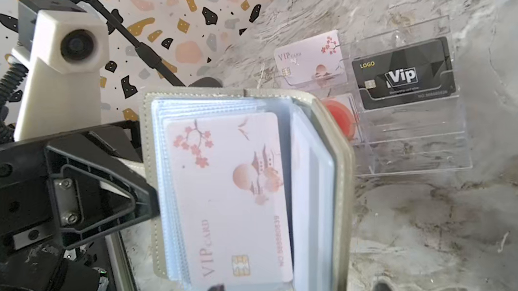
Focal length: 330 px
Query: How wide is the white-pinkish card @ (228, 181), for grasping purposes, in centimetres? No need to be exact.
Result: Approximately 6 centimetres
